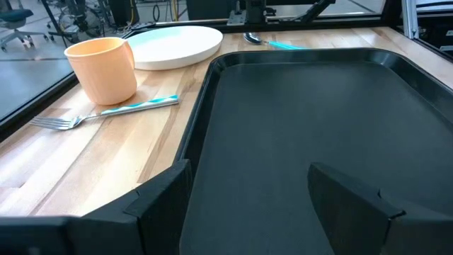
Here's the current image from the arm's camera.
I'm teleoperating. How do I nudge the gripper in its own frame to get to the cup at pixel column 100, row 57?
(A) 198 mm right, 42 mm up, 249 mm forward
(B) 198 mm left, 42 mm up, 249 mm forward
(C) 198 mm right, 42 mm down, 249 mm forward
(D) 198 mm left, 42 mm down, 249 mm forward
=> B
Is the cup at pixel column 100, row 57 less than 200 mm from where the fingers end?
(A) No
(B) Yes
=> A
